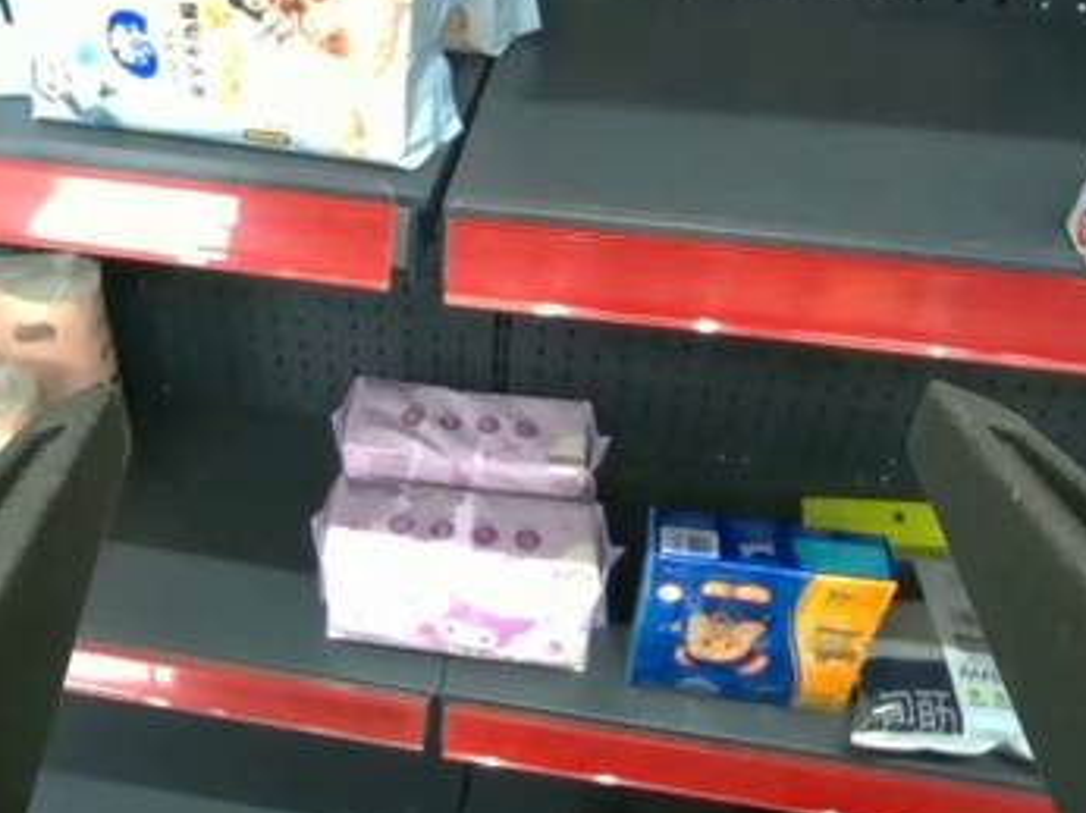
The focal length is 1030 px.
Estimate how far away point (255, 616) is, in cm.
78.7
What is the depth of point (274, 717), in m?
0.758
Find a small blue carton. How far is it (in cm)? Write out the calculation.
Pixel: (758, 607)
Edges: (640, 593), (875, 630)
Size in pixels = sqrt((875 - 640)**2 + (630 - 593)**2) = 238 px
Physical size ~ 16.0 cm
Depth = focal length * physical size / size in pixels = 1030 * 16.0 / 238 = 69.2 cm
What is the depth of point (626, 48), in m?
0.615
